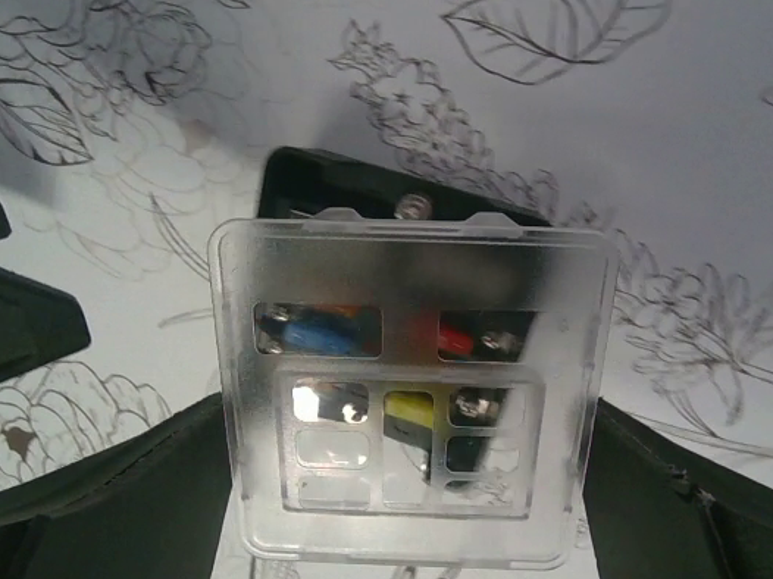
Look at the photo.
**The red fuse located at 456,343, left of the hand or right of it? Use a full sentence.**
With the gripper as reference, the red fuse located at 456,343 sits to the right.

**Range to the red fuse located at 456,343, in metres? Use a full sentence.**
The camera is separated from the red fuse located at 456,343 by 0.12 m.

